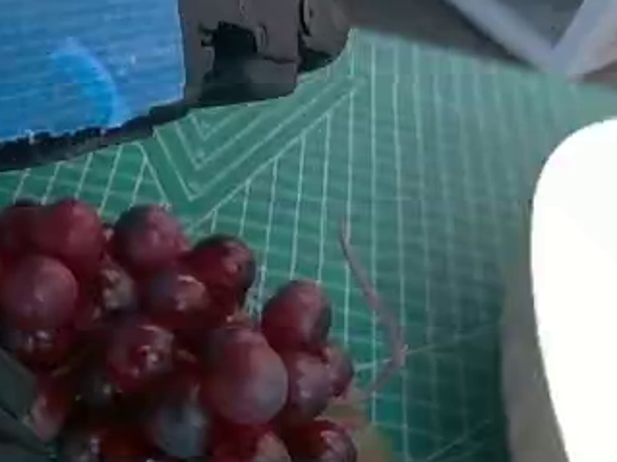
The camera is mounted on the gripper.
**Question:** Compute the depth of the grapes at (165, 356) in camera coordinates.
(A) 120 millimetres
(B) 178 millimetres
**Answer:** (B)

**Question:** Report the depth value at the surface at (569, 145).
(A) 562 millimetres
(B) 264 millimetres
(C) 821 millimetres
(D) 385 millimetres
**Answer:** (B)

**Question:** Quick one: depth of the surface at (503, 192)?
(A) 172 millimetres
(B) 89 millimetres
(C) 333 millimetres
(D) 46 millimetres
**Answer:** (C)

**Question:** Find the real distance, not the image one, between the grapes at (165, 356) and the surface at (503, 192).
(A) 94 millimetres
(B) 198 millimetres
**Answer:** (B)

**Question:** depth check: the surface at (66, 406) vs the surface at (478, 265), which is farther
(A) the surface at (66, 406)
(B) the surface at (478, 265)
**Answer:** (B)

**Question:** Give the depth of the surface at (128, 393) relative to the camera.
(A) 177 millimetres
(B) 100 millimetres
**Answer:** (A)

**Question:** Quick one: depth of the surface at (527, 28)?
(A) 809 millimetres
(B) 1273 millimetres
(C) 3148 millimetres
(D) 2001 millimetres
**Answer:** (D)

